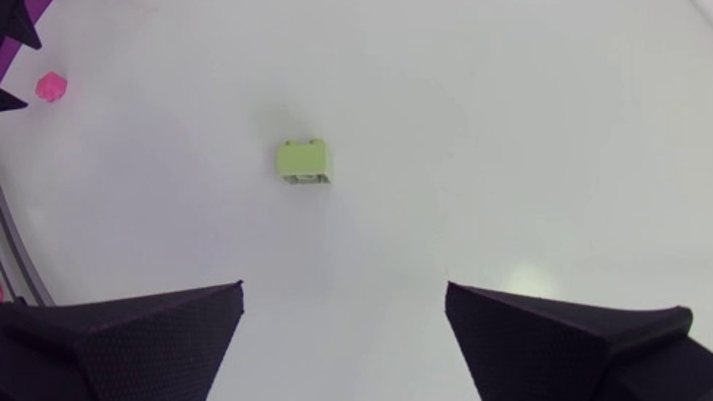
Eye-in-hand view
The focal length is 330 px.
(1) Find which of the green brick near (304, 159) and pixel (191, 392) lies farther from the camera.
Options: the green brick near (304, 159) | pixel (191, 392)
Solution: the green brick near (304, 159)
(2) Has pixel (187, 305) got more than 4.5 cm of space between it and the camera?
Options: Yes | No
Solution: Yes
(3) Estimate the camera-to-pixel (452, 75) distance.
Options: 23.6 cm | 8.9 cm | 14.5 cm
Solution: 23.6 cm
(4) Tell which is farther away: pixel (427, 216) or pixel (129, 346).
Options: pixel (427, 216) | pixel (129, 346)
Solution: pixel (427, 216)
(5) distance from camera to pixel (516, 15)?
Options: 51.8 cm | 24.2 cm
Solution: 24.2 cm
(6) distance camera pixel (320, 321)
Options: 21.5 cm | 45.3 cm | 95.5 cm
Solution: 21.5 cm
